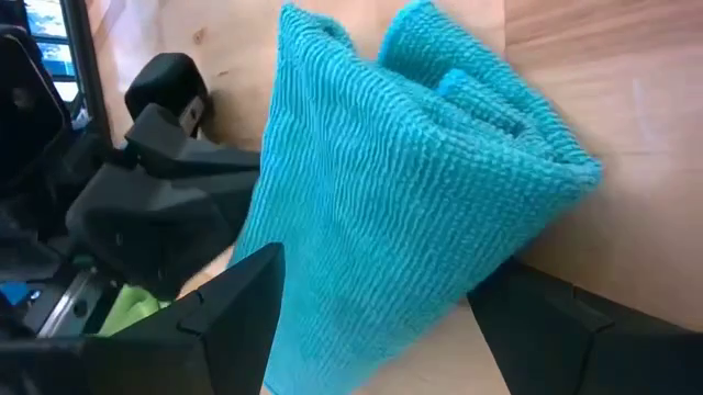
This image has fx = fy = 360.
From the camera's perspective on the wrist, up or down to point at the small teal-blue microfiber towel at (425, 162)?
up
Relative to my fingertips, how far to the side is the small teal-blue microfiber towel at (425, 162), in millimetres? A rough figure will do. Use signs: + is left.
-5
How far is the small teal-blue microfiber towel at (425, 162) from me, looking through this camera, in millimetres? A rough figure will do.
75
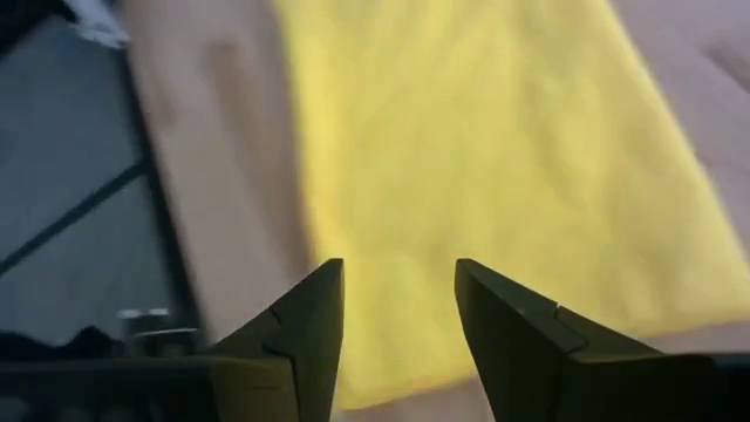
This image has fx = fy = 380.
From the camera's perspective on the wrist, up or down to point at the yellow towel at (496, 150)?
up
Relative to my fingertips, how far to the side is the yellow towel at (496, 150), in millimetres? A rough figure will do. Use signs: + is left.
-58
How far is the yellow towel at (496, 150) from me, looking through this camera, in millimetres? A rough figure will do.
212
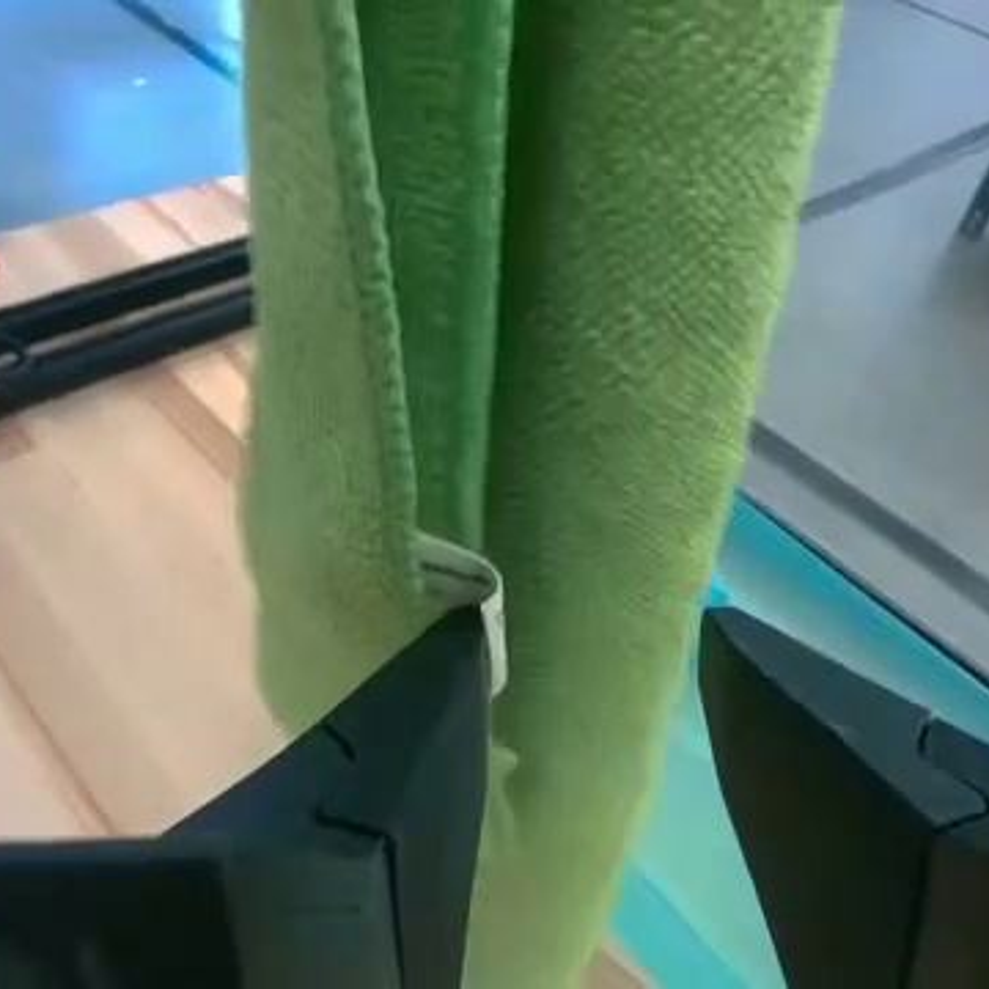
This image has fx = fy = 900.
From the camera's perspective on the wrist, up or down to point at the lime green towel at (531, 160)?
up
Relative to my fingertips, how far to the side is the small white care label at (460, 575), in millimetres? A rough figure will do. Count left as positive.
20
How far is the lime green towel at (531, 160) from me, looking through this camera, in millimetres? A rough figure will do.
99
